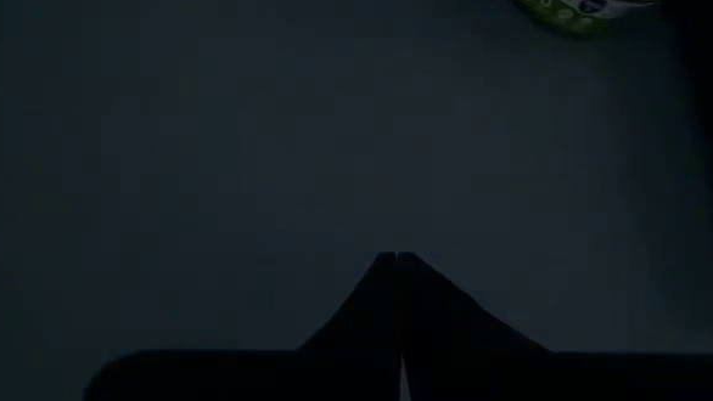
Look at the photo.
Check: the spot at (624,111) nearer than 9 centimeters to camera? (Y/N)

N

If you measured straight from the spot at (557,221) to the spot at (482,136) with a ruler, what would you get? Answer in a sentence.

From the spot at (557,221) to the spot at (482,136) it is 5.2 centimeters.

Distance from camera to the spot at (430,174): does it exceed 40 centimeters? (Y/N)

N

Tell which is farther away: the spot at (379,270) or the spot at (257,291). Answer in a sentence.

As for the spot at (379,270) and the spot at (257,291), the farther away is the spot at (257,291).

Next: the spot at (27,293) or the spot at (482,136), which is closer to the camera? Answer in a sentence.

When the spot at (27,293) and the spot at (482,136) are compared by distance to the camera, the closer is the spot at (27,293).

